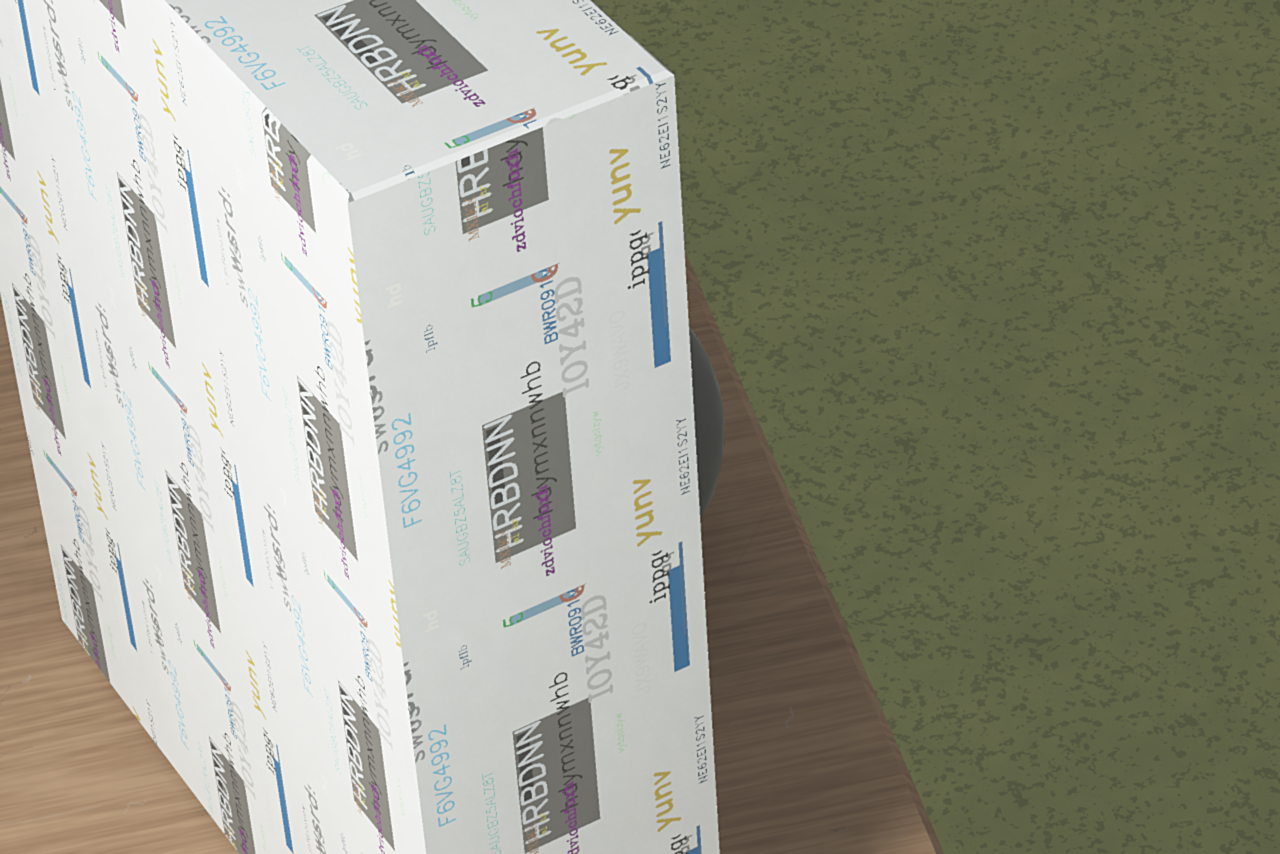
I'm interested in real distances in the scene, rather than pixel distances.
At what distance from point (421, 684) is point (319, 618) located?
1.25 inches

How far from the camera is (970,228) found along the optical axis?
2419 millimetres

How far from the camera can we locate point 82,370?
0.75 m

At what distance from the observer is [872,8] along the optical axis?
8.507 ft

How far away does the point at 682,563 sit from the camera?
0.67m

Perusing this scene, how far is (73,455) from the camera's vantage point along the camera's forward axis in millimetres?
779

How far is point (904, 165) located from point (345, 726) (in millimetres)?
1799

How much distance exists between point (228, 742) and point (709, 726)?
0.10 metres

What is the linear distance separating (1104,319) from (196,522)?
1.66 meters

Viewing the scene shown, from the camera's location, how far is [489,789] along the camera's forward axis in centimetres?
67.9

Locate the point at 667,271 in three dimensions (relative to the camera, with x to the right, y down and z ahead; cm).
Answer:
(0.4, -2.3, 63.7)

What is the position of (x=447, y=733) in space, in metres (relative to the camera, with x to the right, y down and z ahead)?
(-0.030, 0.048, 0.667)

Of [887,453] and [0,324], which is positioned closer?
[0,324]

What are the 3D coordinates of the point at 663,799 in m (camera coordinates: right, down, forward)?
(0.004, 0.061, 0.703)

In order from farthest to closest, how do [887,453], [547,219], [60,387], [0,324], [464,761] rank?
[887,453]
[0,324]
[60,387]
[464,761]
[547,219]

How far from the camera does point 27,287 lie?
0.76 meters

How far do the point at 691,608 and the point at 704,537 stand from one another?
162 mm

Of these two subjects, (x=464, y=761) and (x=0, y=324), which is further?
(x=0, y=324)

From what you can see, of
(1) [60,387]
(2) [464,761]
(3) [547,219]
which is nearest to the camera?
(3) [547,219]

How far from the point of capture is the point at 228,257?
25.74 inches

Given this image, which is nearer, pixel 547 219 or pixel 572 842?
pixel 547 219

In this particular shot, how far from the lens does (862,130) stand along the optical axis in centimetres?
249.7

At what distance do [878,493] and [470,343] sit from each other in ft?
5.35
